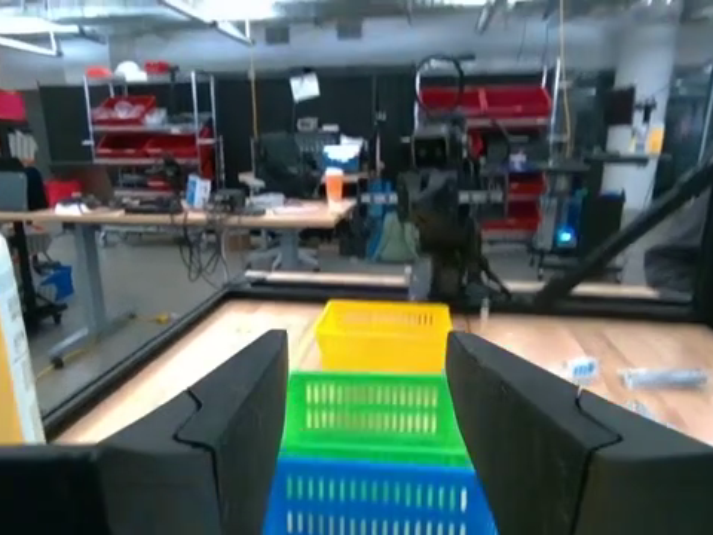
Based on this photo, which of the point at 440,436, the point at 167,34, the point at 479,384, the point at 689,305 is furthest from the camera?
the point at 167,34

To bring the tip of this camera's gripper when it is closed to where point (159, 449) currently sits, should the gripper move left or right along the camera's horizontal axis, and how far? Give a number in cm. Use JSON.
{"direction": "left", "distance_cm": 2.7}

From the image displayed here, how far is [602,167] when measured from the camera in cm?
385.6

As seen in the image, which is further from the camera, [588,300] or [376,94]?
[376,94]

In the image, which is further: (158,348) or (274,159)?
(274,159)

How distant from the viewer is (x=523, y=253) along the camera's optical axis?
13.719 feet

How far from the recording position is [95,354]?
251.4cm

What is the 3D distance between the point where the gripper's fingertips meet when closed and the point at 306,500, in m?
0.246

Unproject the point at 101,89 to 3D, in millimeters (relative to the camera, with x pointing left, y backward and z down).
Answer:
(2651, -4824, -1845)

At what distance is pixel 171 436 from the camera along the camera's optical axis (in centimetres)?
6.1

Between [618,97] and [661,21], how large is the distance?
1052mm

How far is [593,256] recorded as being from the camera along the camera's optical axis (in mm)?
715

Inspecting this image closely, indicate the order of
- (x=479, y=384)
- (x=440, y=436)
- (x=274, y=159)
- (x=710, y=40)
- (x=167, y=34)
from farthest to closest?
(x=167, y=34) > (x=710, y=40) > (x=274, y=159) > (x=440, y=436) > (x=479, y=384)

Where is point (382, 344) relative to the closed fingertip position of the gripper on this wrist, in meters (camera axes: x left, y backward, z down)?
(-0.024, -0.420, 0.064)

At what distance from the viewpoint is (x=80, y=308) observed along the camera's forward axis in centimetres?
305.0

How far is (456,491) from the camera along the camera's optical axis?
305 millimetres

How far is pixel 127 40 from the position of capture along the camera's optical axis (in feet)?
15.766

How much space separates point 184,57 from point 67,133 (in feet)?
4.865

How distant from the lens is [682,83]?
13.219ft

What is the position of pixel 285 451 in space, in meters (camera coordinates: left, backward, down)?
(0.048, -0.322, 0.124)

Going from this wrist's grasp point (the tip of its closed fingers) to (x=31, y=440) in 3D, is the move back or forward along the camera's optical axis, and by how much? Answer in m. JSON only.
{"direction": "forward", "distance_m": 0.153}

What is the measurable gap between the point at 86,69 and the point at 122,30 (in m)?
0.544

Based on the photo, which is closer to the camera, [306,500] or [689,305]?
[306,500]

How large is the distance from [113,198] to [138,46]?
10.325ft

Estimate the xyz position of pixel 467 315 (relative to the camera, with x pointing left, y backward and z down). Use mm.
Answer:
(-167, -742, 74)

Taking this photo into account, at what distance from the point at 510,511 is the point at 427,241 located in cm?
67.4

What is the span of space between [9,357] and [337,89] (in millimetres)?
4809
